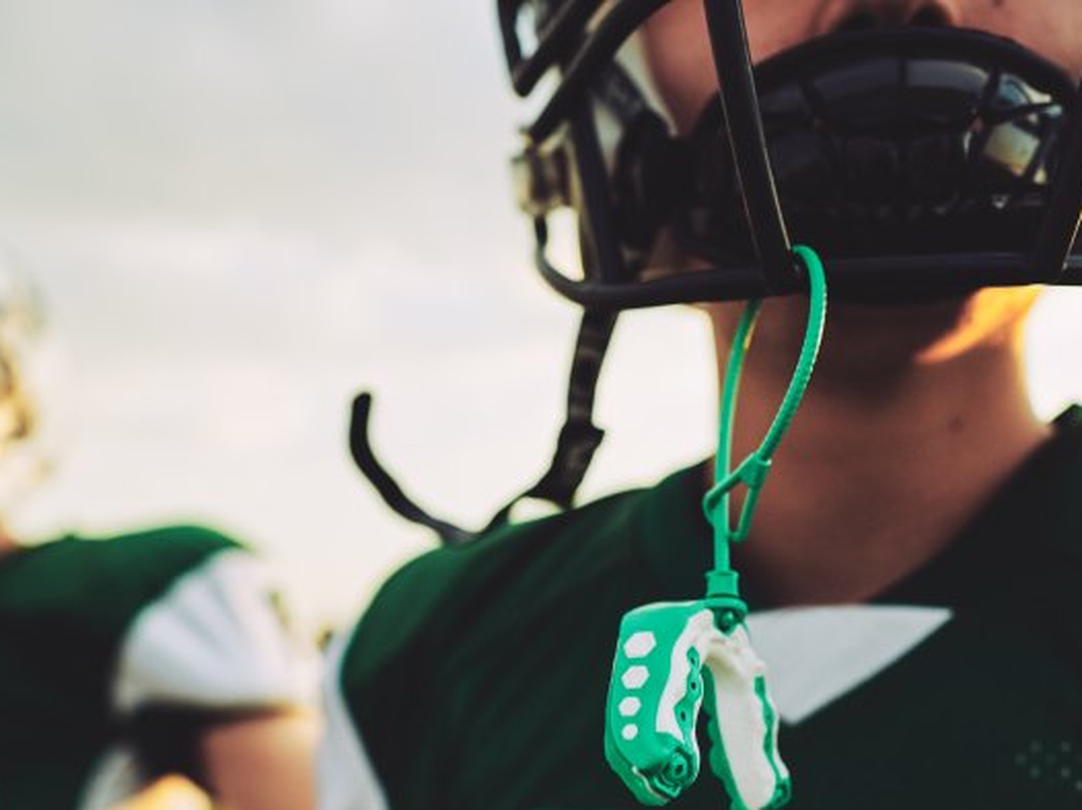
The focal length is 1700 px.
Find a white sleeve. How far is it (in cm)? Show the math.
Pixel: (212, 644)
Endpoints: (118, 663), (286, 632)
Span in the image = √((286 − 118)² + (663 − 632)²) = 171 px
True span ≈ 15.5 cm
Depth = focal length × true span / span in the image = 1700 × 15.5 / 171 = 154.1 cm
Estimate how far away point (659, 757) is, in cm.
64.9
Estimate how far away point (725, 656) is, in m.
0.708
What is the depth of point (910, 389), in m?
0.859
